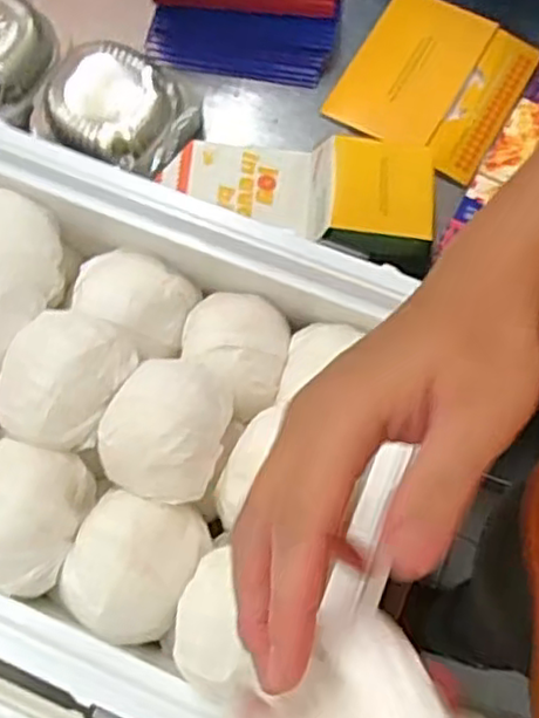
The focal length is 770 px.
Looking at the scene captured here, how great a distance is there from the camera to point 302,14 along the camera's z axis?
2.400 ft

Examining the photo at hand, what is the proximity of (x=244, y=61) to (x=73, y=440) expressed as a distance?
455mm

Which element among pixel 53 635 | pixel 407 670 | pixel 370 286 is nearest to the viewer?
pixel 407 670

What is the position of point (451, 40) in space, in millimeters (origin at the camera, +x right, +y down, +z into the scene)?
(179, -314, 763)

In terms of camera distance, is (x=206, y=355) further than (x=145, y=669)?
Yes

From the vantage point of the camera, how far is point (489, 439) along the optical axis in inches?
10.51

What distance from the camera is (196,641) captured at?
445 millimetres

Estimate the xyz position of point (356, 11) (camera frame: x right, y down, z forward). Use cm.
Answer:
(9.1, -36.3, 80.4)

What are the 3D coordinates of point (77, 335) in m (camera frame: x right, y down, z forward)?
(-0.126, -0.016, 0.502)

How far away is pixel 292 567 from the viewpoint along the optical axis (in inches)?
10.29

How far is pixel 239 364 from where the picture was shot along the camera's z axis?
0.527m

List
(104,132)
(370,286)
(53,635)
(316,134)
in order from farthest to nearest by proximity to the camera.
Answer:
(316,134) → (104,132) → (370,286) → (53,635)

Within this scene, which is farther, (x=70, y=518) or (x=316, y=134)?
(x=316, y=134)

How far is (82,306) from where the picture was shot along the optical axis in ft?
1.740

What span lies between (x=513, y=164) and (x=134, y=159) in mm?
329

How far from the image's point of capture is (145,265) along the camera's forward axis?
1.826ft

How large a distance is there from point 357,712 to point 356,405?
0.103 metres

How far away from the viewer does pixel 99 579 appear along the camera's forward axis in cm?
46.2

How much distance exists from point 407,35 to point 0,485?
1.887ft

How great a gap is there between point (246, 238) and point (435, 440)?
28.8 cm

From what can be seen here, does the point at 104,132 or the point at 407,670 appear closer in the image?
the point at 407,670

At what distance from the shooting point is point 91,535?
1.514 ft

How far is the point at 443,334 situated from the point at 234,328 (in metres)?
0.262
